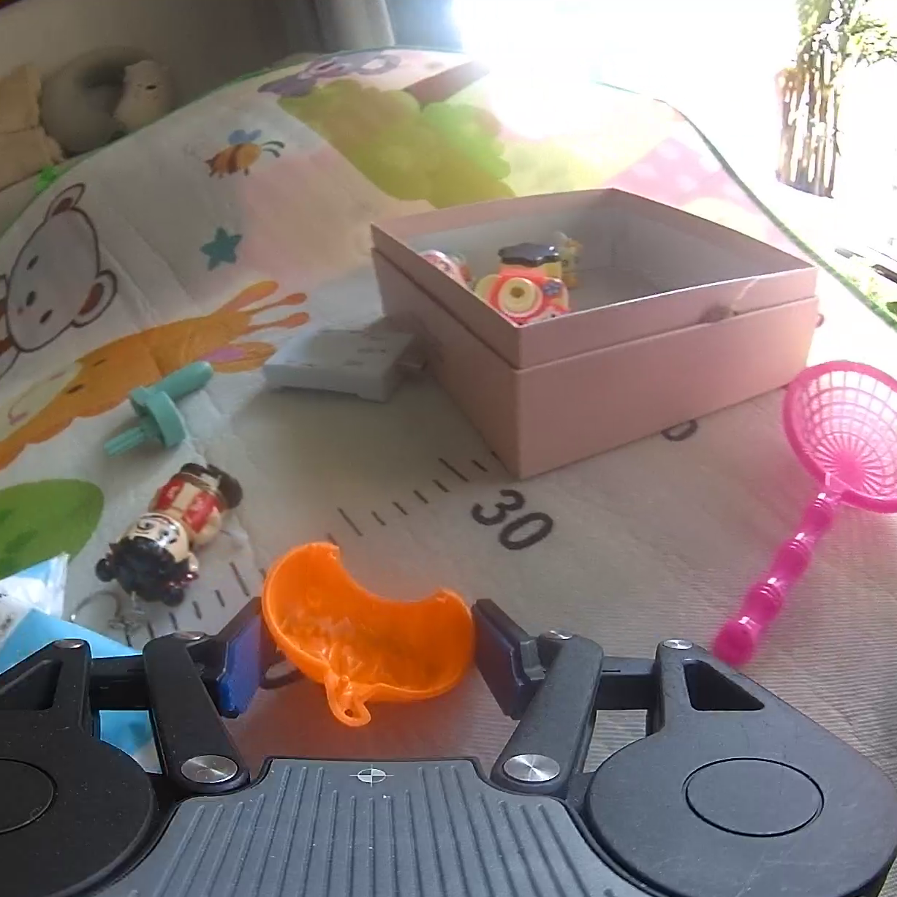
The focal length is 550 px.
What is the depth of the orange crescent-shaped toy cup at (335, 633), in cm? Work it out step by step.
Actual size ≈ 5.3 cm
Edge pixels: (261, 604), (460, 682)
Apparent size = √((460 - 261)² + (682 - 604)²) = 214 px
Distance from the camera = focal length × actual size / apparent size = 550 × 5.3 / 214 = 13.6 cm
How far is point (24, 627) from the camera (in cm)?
13.9
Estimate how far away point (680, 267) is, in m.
0.314
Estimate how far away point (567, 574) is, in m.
0.182
